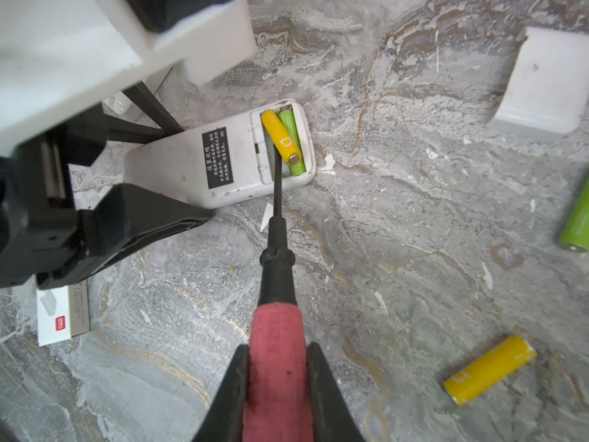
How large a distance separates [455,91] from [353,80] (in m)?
0.06

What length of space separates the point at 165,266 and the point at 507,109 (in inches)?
8.87

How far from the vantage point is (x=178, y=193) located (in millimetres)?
156

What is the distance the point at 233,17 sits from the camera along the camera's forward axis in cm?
7.2

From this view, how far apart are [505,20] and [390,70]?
0.07 m

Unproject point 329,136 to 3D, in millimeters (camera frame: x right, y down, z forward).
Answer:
(22, -53, 165)

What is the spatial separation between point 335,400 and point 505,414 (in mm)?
117

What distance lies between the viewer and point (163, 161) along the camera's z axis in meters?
0.16

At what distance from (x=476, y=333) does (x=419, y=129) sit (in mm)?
110

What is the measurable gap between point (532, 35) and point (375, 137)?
89 mm

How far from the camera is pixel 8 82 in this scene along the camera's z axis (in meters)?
0.07

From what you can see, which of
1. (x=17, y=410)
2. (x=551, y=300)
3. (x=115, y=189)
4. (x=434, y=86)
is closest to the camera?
(x=115, y=189)

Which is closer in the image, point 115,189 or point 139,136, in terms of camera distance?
point 115,189

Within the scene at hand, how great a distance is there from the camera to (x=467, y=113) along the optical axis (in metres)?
0.15

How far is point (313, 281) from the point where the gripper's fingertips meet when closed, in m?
0.06

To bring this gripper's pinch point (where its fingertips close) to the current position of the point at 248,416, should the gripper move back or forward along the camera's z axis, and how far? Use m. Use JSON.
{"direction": "back", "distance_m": 0.024}

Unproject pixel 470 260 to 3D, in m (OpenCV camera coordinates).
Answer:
(0.094, 0.020, 0.141)

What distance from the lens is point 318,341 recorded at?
0.486 ft

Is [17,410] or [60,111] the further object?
[17,410]

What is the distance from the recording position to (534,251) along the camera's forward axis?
13.7 centimetres

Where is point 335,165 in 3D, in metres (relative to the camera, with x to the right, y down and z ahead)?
(0.025, -0.033, 0.161)

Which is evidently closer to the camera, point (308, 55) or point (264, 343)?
point (264, 343)

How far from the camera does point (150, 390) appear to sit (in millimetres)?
161

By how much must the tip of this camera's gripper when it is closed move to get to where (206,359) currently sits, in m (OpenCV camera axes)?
(-0.049, 0.035, 0.063)

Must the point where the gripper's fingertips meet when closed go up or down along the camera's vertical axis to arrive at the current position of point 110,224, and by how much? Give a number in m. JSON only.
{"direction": "up", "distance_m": 0.047}

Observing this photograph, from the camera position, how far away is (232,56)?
83 mm

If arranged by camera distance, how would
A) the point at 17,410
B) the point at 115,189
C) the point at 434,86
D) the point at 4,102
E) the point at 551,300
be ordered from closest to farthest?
the point at 4,102
the point at 115,189
the point at 551,300
the point at 434,86
the point at 17,410
